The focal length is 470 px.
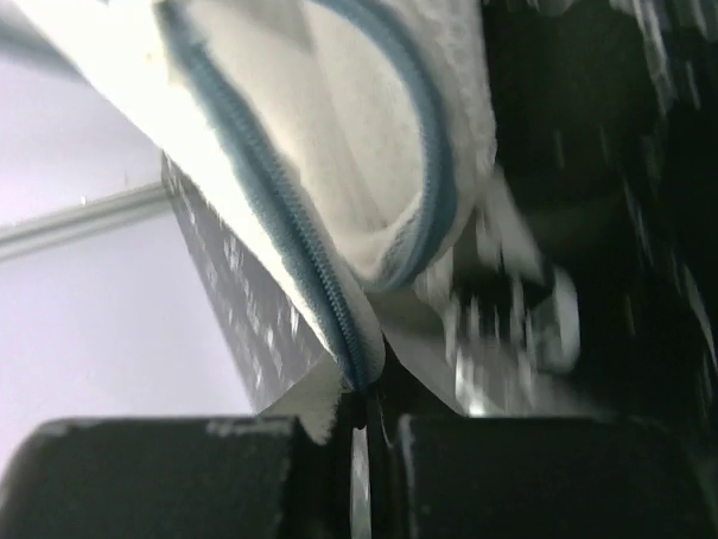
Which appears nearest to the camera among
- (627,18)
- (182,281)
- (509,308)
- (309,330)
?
(627,18)

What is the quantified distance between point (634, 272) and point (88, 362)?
60.6 cm

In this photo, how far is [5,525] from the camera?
3.0 centimetres

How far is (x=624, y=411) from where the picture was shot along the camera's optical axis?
0.095 m

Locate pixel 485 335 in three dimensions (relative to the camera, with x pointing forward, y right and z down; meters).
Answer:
(0.126, 0.035, 0.018)

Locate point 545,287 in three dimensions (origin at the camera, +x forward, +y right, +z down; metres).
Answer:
(0.102, 0.041, 0.004)

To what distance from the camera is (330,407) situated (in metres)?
0.083

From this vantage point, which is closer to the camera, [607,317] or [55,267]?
[607,317]

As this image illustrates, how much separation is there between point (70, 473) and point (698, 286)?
0.087 meters

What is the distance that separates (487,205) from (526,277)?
19 millimetres

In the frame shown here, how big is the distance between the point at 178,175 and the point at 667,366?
458mm

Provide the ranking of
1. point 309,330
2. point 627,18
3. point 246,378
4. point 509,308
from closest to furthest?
point 627,18 → point 509,308 → point 309,330 → point 246,378

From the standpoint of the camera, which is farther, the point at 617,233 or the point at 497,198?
the point at 497,198

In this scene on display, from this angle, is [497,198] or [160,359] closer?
[497,198]

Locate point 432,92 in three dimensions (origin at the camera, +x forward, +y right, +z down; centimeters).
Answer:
(8.9, 1.4, -3.4)

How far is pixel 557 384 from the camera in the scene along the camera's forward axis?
0.359 feet

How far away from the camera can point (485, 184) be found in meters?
0.106

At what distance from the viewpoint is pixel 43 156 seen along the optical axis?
43.2 centimetres

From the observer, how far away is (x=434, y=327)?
5.80 inches

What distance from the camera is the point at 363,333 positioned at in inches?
4.05

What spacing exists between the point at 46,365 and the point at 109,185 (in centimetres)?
21.8

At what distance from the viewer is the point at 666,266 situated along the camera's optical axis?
0.253 feet

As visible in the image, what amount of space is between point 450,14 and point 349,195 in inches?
1.95
